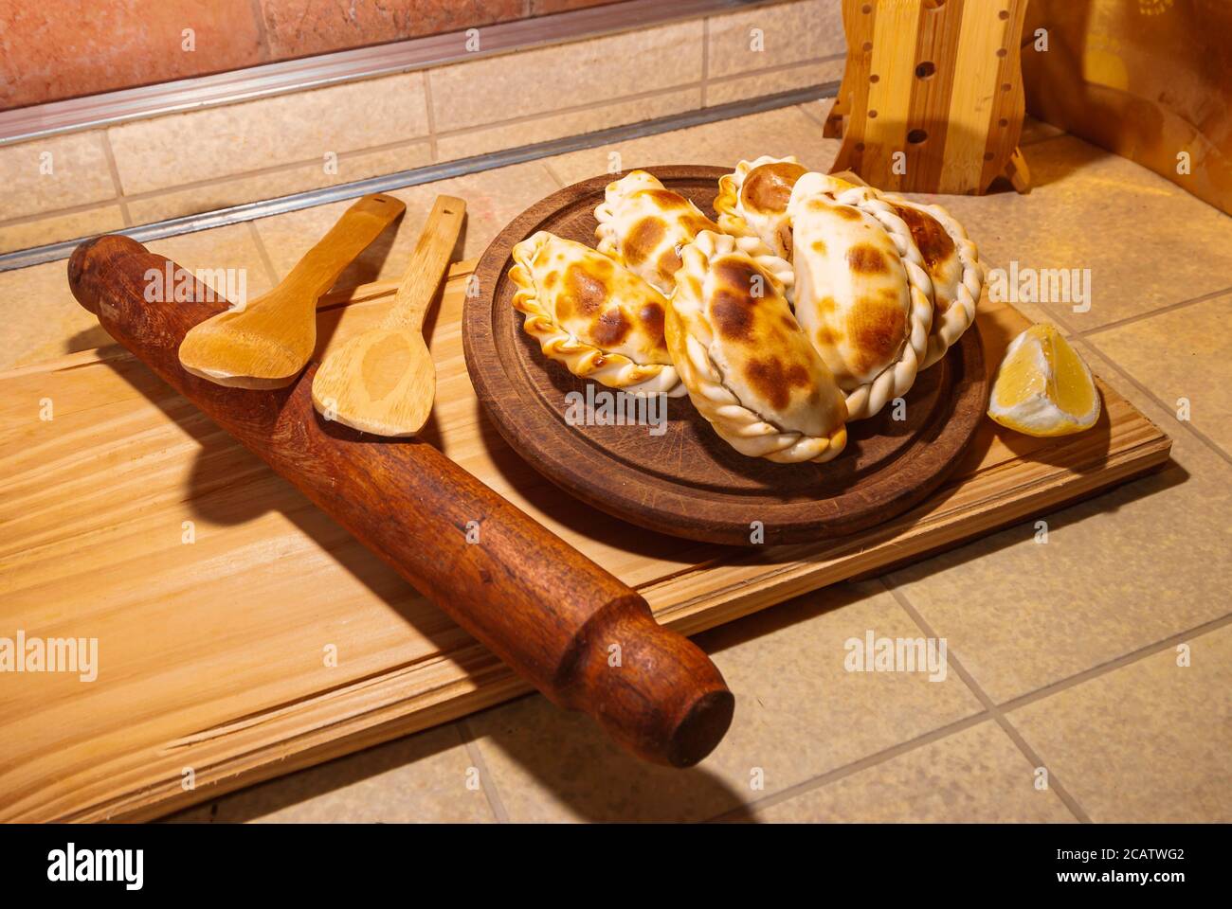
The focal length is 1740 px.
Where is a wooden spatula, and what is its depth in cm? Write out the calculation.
Position in the image: (393, 347)
Endpoints: (356, 428), (457, 199)
Apparent size = √((457 - 356)² + (428 - 199)²) = 250 px
True size ≈ 12.6 cm
Depth = focal length · true size / apparent size = 1740 · 12.6 / 250 = 87.7 cm
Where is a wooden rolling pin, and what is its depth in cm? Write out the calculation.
Position in the image: (434, 526)
Endpoints: (69, 260), (719, 738)
Apparent size = √((719 - 69)² + (738 - 260)²) = 807 px
True size ≈ 36.4 cm
Depth = focal length · true size / apparent size = 1740 · 36.4 / 807 = 78.5 cm
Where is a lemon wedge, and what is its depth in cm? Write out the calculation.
Position in the image: (1043, 385)
Endpoints: (1014, 339), (1071, 433)
Apparent size = √((1071 - 1014)² + (433 - 339)²) = 110 px
True size ≈ 5.6 cm
Depth = focal length · true size / apparent size = 1740 · 5.6 / 110 = 88.6 cm
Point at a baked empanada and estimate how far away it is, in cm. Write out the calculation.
Position in the image: (859, 294)
Endpoints: (820, 174), (891, 398)
Apparent size = √((891 - 820)² + (398 - 174)²) = 235 px
True size ≈ 11.4 cm
Depth = focal length · true size / apparent size = 1740 · 11.4 / 235 = 84.4 cm
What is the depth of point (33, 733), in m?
0.784
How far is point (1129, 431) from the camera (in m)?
0.907
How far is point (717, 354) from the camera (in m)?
0.810
